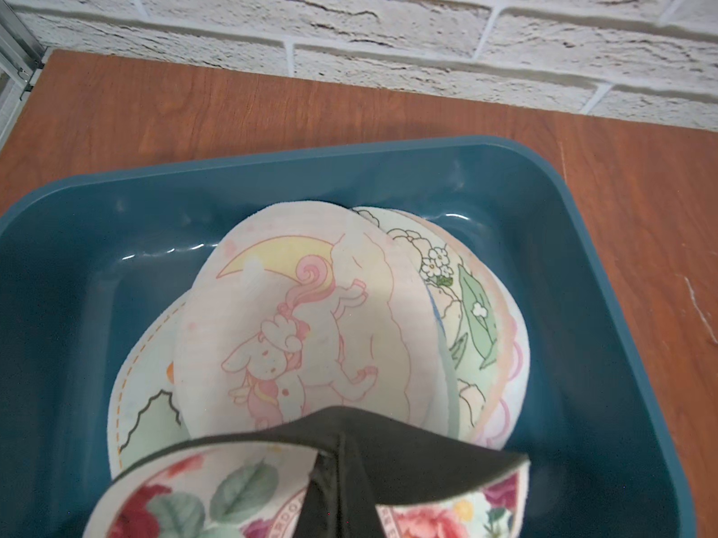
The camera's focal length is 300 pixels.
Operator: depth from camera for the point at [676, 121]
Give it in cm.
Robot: about 34.3 centimeters
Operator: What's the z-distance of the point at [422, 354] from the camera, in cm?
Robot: about 20.0 centimeters
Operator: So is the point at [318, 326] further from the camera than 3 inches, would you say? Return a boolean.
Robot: true
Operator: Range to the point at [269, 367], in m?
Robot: about 0.188 meters
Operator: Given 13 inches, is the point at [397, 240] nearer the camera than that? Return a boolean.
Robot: true
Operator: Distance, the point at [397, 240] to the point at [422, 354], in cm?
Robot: about 8.2 centimeters
